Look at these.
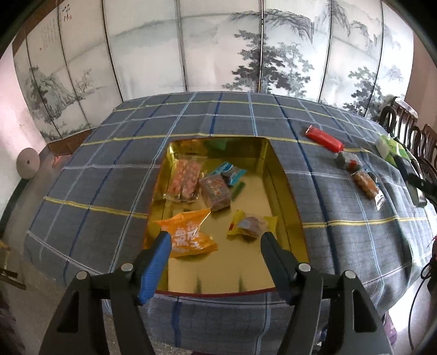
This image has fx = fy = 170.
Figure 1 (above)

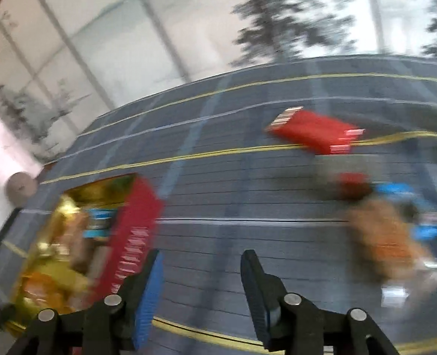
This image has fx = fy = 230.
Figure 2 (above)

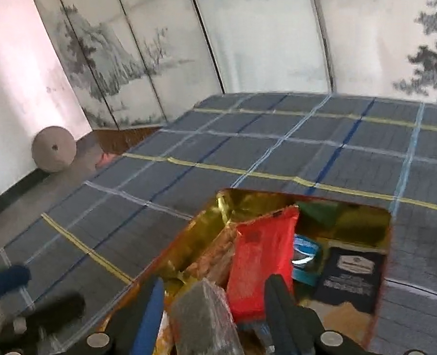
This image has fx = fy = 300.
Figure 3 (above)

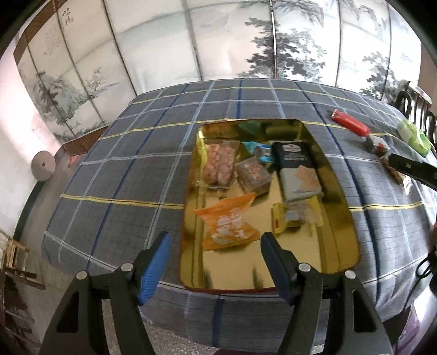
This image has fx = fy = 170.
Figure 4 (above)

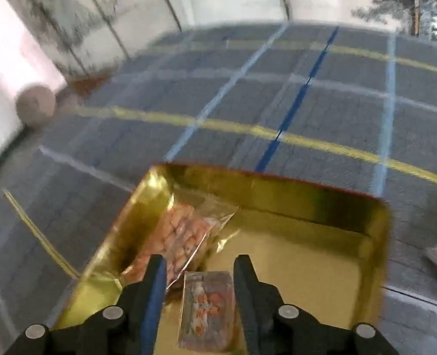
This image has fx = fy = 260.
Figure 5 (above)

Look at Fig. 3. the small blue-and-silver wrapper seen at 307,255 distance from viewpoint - 0.238 metres
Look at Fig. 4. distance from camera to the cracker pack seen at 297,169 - 0.225 metres
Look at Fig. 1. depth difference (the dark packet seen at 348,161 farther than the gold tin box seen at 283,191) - 0.054 metres
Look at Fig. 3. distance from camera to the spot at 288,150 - 0.424 metres
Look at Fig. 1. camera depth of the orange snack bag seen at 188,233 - 0.185 metres
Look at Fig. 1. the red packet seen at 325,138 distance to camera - 0.357 metres
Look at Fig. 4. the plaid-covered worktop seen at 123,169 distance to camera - 0.317 metres
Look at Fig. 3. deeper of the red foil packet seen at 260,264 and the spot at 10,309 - the spot at 10,309
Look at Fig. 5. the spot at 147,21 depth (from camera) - 1.110 metres
